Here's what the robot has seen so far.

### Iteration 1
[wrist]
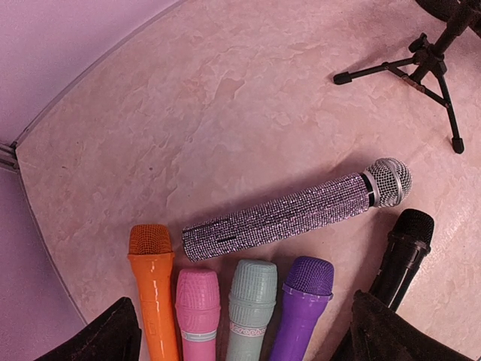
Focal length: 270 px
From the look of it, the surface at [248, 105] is 0.31 m from the camera.
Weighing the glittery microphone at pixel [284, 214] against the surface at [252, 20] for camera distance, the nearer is the glittery microphone at pixel [284, 214].

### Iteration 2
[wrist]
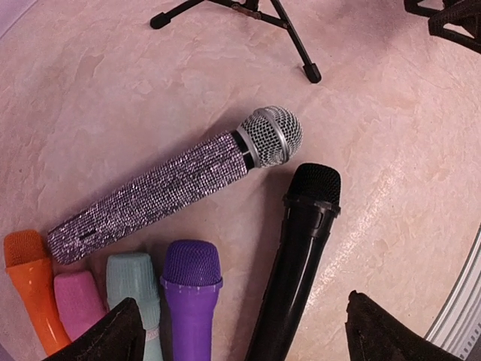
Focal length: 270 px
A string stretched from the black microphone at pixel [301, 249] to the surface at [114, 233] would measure 0.15 m.
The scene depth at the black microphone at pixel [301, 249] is 0.20 m.
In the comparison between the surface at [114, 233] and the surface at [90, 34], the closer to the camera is the surface at [114, 233].
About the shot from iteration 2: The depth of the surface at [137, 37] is 0.25 m.

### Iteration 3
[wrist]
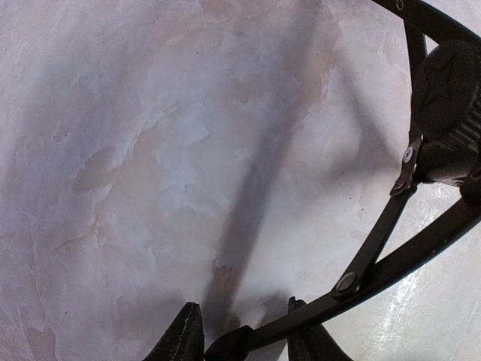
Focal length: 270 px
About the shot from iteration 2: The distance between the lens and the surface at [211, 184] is 0.20 m.

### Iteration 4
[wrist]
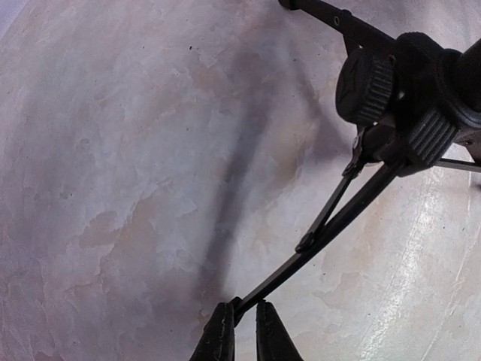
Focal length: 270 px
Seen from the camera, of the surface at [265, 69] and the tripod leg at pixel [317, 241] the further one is the surface at [265, 69].
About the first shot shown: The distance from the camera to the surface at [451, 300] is 0.23 m.
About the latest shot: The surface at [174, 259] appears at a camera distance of 0.12 m.

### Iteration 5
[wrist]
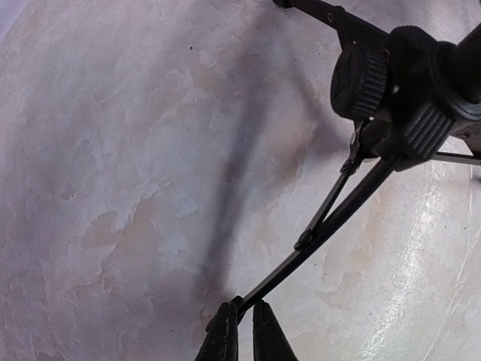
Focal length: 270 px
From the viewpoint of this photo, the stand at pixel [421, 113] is 0.05 m away.
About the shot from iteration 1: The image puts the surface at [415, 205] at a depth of 0.26 m.
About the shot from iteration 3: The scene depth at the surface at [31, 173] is 0.11 m.
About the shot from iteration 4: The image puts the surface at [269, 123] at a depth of 0.13 m.
